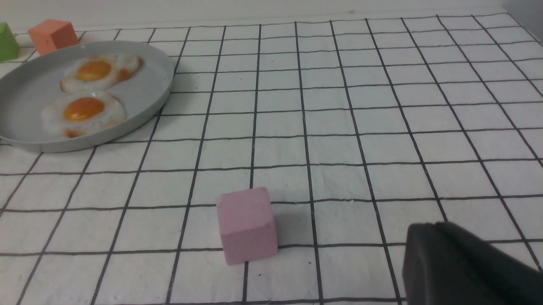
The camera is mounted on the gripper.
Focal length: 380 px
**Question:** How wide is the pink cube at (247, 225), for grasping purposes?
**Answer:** Approximately 3.4 centimetres.

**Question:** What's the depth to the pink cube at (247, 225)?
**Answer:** I'd estimate 23.6 centimetres.

